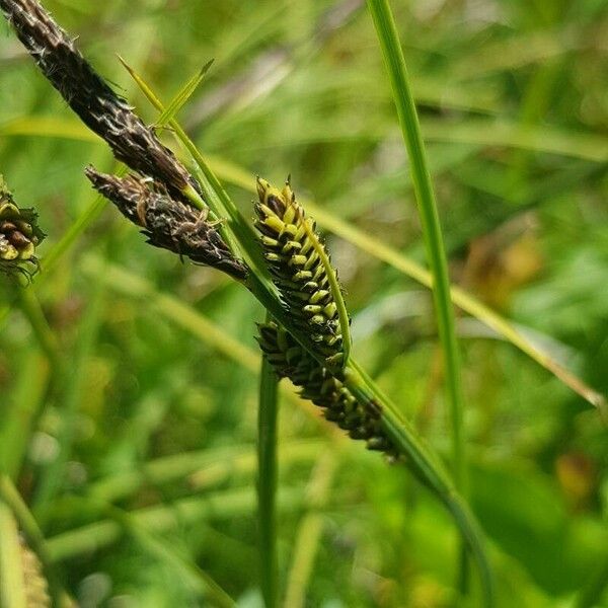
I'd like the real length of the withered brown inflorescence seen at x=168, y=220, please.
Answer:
~1.6 cm
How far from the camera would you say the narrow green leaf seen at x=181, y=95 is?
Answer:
~13.1 cm
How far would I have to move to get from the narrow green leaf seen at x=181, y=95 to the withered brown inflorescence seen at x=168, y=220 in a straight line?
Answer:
~2.1 cm
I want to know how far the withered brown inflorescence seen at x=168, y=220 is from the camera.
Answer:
~11.4 cm
